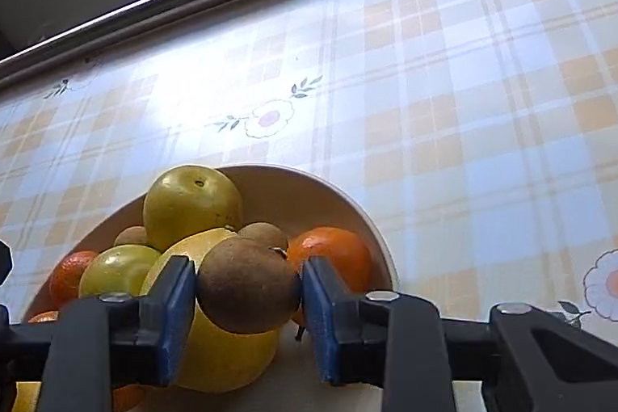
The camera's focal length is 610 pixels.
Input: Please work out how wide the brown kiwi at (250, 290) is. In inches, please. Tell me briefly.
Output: roughly 0.9 inches
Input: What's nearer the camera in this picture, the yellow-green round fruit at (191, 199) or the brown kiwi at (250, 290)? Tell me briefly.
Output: The brown kiwi sits closer.
